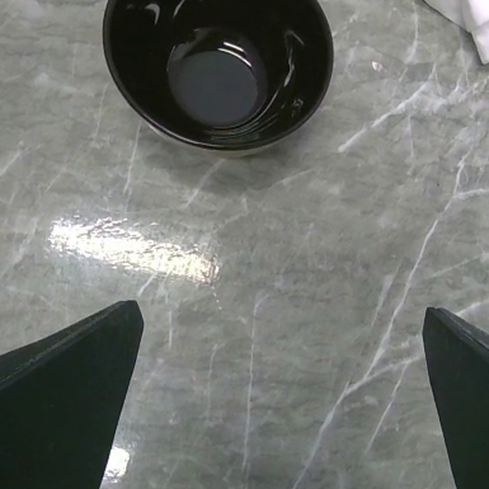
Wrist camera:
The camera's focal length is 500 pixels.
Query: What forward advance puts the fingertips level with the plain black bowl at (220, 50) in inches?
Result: ~7.9 inches
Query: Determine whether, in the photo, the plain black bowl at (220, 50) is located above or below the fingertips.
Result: above
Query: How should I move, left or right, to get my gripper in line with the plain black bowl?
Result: left
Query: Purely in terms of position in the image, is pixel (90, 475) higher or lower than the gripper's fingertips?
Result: lower
